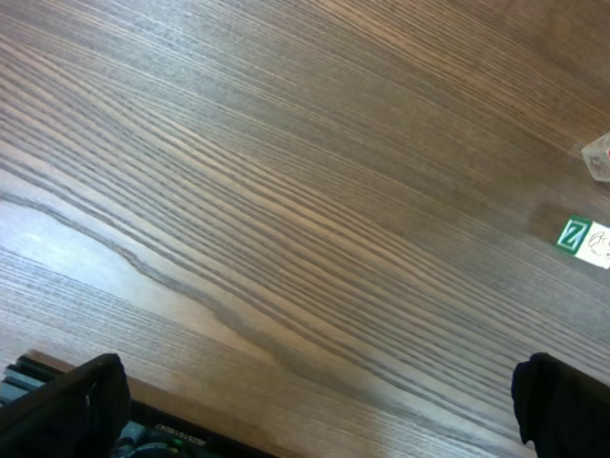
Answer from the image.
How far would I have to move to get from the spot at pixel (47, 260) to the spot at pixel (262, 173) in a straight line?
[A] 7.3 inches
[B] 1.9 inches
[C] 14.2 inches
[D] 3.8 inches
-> [A] 7.3 inches
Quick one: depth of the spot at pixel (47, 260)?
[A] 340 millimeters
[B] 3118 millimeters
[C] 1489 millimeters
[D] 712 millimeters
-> [A] 340 millimeters
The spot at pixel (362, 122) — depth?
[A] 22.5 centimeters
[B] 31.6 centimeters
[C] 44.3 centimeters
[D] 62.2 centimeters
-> [B] 31.6 centimeters
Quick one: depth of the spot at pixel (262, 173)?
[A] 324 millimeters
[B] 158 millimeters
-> [A] 324 millimeters
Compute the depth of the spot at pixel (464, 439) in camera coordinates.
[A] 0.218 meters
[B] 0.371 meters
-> [B] 0.371 meters
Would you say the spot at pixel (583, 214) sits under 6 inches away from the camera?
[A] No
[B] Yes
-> [A] No
